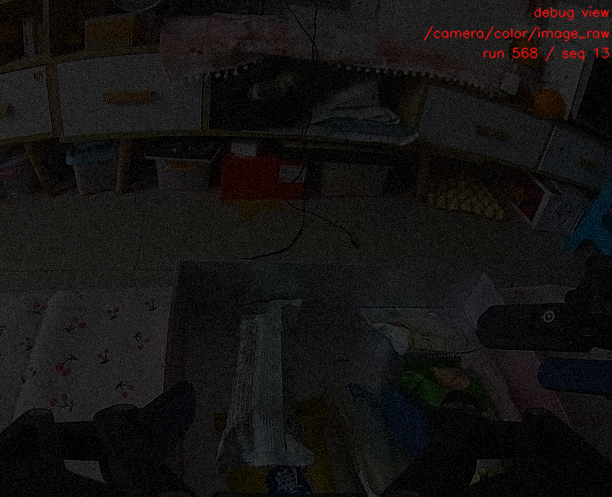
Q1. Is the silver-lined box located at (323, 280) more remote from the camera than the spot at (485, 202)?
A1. no

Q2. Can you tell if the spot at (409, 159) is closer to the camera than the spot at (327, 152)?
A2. no

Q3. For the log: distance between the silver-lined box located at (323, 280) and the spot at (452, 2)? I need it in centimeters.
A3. roughly 117.1 centimeters

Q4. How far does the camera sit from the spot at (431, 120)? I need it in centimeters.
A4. roughly 95.7 centimeters

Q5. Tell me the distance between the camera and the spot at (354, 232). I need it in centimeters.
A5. roughly 97.7 centimeters

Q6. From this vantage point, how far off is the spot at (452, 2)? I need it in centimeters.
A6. roughly 99.3 centimeters

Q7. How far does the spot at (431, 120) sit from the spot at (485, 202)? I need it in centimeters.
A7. roughly 39.5 centimeters

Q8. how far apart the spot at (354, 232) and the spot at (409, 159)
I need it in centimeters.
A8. roughly 37.9 centimeters

